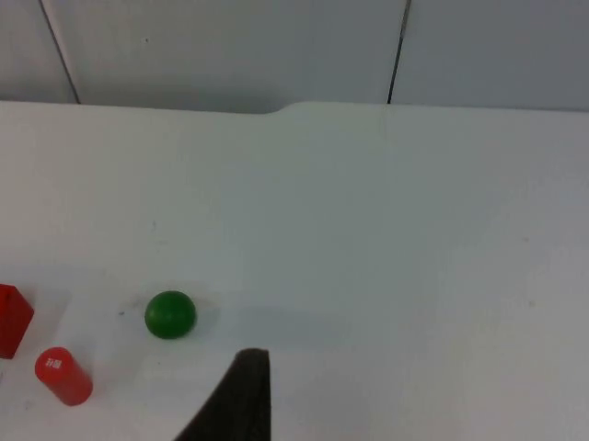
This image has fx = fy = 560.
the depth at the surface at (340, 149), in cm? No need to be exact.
65 cm
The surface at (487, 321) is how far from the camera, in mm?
526 mm
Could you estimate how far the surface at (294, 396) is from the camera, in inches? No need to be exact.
19 in
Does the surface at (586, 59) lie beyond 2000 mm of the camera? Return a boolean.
false
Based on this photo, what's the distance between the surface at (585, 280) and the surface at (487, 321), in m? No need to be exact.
0.11 m
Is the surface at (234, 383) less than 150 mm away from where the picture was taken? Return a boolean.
true
